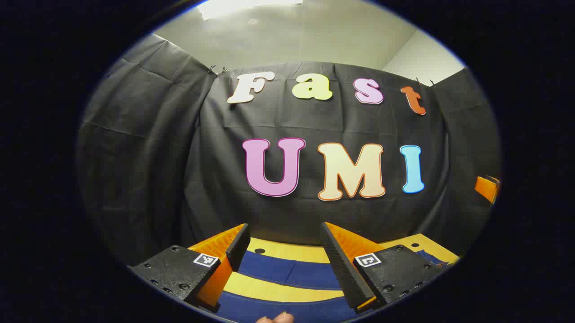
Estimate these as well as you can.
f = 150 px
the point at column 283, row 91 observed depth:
62.9 centimeters
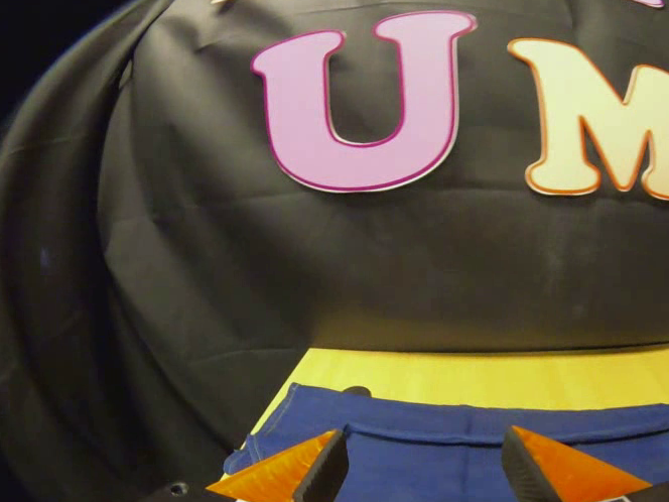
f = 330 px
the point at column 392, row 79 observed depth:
40.6 centimeters
